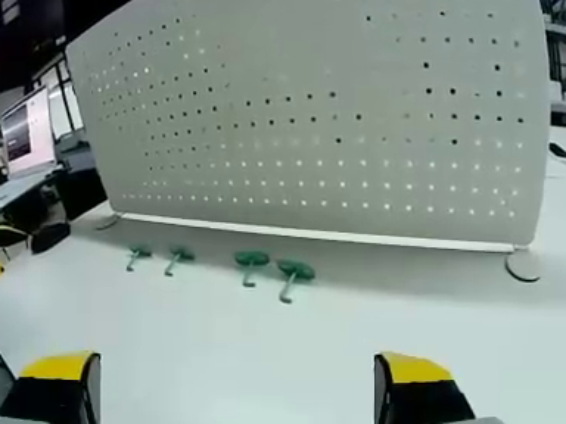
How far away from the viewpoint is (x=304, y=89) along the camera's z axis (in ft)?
1.060

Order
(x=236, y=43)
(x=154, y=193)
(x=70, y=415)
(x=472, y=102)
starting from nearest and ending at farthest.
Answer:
1. (x=70, y=415)
2. (x=472, y=102)
3. (x=236, y=43)
4. (x=154, y=193)

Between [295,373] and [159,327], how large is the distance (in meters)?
0.149

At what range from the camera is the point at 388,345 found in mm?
234

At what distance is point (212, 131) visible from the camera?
1.296 ft

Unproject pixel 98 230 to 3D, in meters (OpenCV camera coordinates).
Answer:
(-0.360, 0.037, 0.534)

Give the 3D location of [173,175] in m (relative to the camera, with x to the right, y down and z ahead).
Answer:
(-0.169, -0.057, 0.460)

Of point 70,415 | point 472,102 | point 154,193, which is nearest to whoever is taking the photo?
point 70,415

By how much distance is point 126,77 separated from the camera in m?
0.406

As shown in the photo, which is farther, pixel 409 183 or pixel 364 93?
pixel 409 183

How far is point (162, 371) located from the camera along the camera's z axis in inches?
9.09

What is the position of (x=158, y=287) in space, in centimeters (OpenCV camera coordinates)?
(-14.8, 9.3, 34.7)

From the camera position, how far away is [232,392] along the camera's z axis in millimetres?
210

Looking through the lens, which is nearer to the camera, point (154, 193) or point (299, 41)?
point (299, 41)

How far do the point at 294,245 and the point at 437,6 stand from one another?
32.7cm

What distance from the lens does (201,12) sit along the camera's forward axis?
31.7cm

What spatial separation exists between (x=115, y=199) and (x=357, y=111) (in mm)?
486

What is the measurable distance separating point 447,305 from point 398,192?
13.6 cm

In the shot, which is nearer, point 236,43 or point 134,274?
point 236,43

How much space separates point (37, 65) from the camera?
1.743ft

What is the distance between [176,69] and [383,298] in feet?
1.226

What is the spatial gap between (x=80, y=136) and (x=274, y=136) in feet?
12.274

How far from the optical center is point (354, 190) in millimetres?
357
